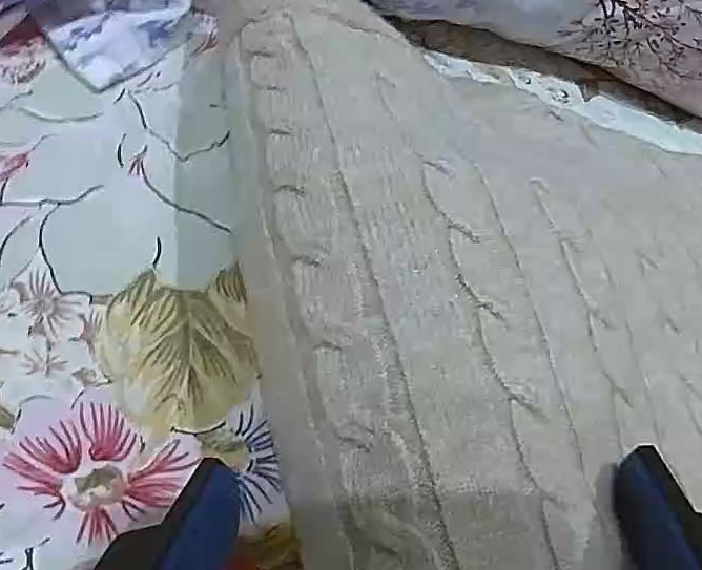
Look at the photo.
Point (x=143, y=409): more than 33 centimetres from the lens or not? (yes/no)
no
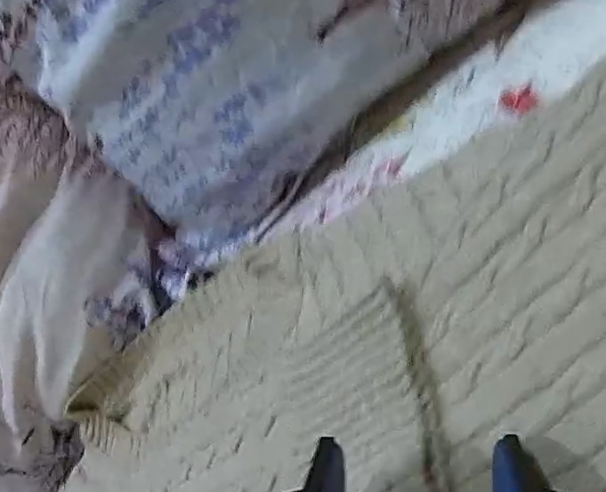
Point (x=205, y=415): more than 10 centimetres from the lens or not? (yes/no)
yes
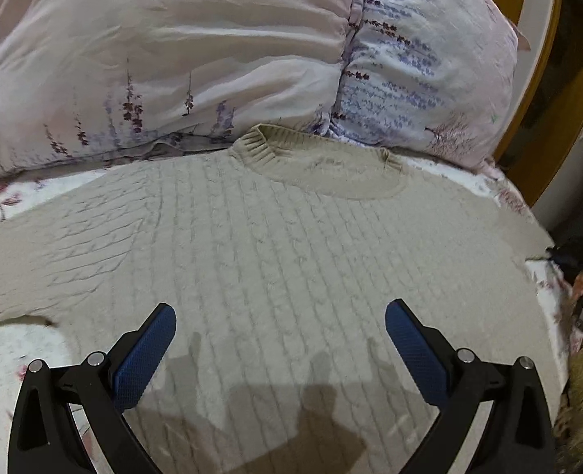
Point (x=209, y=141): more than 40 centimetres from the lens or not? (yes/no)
no
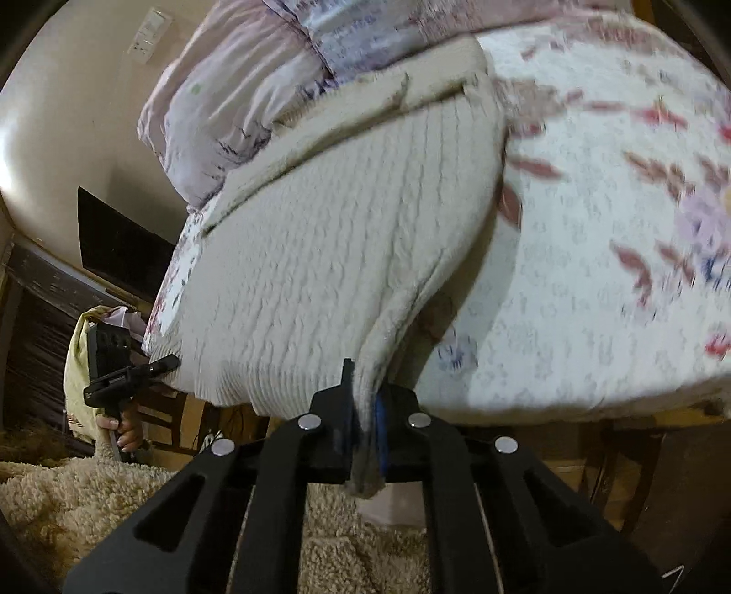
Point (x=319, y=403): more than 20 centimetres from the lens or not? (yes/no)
no
